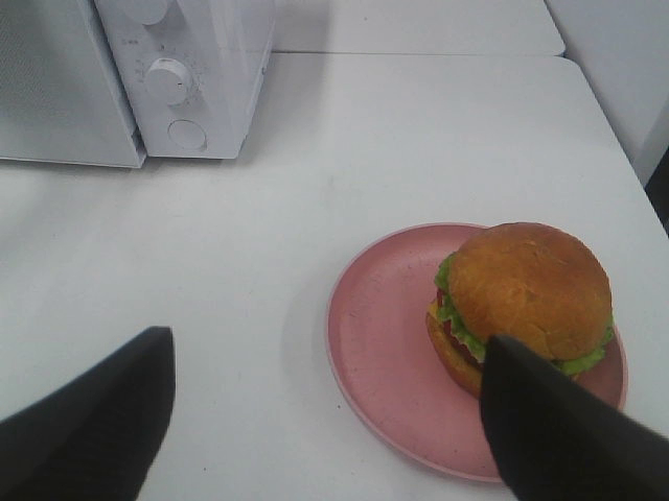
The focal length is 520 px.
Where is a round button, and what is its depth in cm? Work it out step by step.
Location: (184, 133)
Edge pixels: (169, 135), (205, 135)
Size in the image = 205 − 169 = 36 px
Actual size ≈ 3.4 cm
Distance from the camera = focal length × actual size ÷ size in the image = 520 × 3.4 ÷ 36 = 49.1 cm
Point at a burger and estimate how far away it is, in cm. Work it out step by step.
Location: (524, 281)
Edge pixels: (427, 322), (609, 287)
Size in the image = √((609 − 427)² + (322 − 287)²) = 185 px
Actual size ≈ 11.0 cm
Distance from the camera = focal length × actual size ÷ size in the image = 520 × 11.0 ÷ 185 = 30.9 cm
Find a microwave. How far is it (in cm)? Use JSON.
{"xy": [112, 82], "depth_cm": 46.9}
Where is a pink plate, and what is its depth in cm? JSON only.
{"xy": [393, 380], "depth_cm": 35.8}
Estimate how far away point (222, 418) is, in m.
0.369
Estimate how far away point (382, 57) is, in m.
0.682
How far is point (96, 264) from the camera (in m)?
0.473
